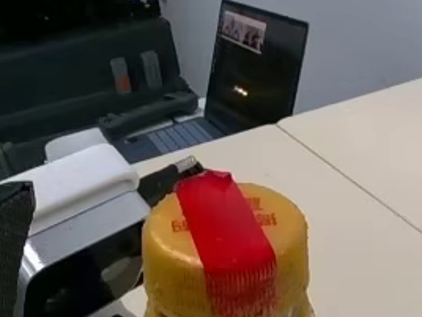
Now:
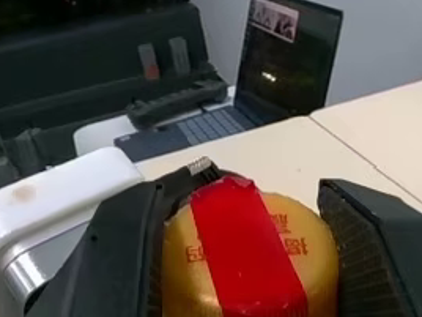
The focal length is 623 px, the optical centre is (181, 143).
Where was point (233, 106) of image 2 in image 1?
[203, 117]
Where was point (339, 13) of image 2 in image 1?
[305, 25]
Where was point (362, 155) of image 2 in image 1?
[328, 159]
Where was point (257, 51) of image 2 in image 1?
[226, 62]
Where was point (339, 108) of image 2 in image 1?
[305, 116]
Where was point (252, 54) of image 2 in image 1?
[222, 66]
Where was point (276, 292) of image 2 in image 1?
moved
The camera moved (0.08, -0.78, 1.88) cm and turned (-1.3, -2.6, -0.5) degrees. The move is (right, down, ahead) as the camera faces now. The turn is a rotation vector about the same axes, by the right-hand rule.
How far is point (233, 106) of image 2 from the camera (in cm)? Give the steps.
In image 1: (203, 117)
Lens distortion: small
With the camera's turn undone = (203, 117) rotated by (1.3, 2.6, 0.5) degrees = (232, 103)
Disparity in y = 103 - 106 = -3 px, too small to triangulate
Depth by eye ≈ 99.2 cm
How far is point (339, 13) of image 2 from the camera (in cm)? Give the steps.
In image 1: (305, 25)
Lens distortion: small
With the camera's turn undone = (305, 25) rotated by (1.3, 2.6, 0.5) degrees = (336, 10)
Disparity in x = 336 - 339 = -3 px, too small to triangulate
Depth by eye ≈ 77.5 cm
